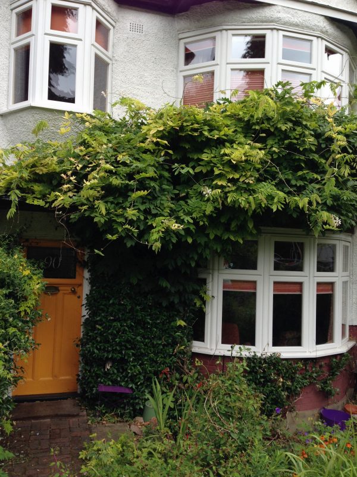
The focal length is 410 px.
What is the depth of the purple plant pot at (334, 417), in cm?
541.4
